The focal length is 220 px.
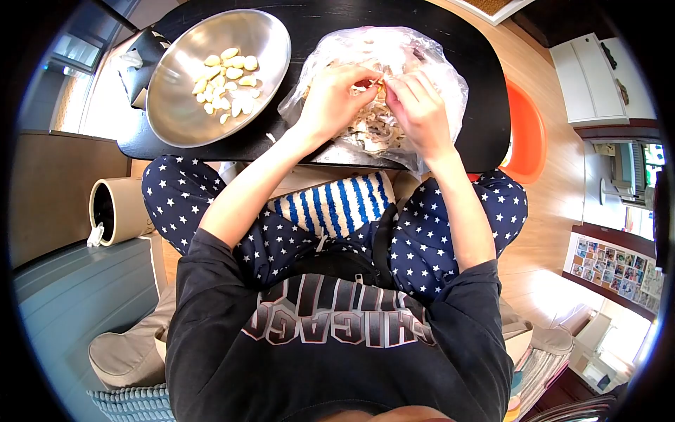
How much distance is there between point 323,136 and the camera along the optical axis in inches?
9.50

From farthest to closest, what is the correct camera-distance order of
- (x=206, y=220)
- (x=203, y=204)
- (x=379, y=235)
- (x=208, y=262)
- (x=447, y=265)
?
(x=379, y=235), (x=447, y=265), (x=203, y=204), (x=206, y=220), (x=208, y=262)

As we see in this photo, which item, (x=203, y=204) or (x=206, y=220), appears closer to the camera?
(x=206, y=220)

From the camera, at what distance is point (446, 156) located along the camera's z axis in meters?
0.25

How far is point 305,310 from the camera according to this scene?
28.0cm

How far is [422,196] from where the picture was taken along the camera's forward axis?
0.40 m

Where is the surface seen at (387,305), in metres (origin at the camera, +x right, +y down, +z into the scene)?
(0.073, 0.133, 0.307)

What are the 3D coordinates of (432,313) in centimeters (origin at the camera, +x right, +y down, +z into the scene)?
(14.6, 14.8, 29.6)

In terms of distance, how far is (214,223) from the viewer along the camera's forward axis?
253 millimetres

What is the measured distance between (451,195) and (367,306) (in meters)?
0.20

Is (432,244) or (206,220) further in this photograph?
(432,244)

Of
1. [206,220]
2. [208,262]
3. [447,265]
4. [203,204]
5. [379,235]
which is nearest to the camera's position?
[208,262]

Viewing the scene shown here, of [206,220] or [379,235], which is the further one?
[379,235]

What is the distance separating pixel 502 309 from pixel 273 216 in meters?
1.06

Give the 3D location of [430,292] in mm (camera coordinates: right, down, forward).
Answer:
(177, 144, 380)

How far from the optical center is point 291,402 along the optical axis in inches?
5.58

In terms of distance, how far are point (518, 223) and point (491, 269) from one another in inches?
4.33

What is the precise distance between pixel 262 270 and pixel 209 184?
181mm

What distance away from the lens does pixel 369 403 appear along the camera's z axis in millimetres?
146

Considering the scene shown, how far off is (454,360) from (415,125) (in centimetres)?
28.2

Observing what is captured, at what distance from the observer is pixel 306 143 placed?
0.24 meters

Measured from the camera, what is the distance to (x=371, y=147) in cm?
33.1

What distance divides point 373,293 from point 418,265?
0.13m
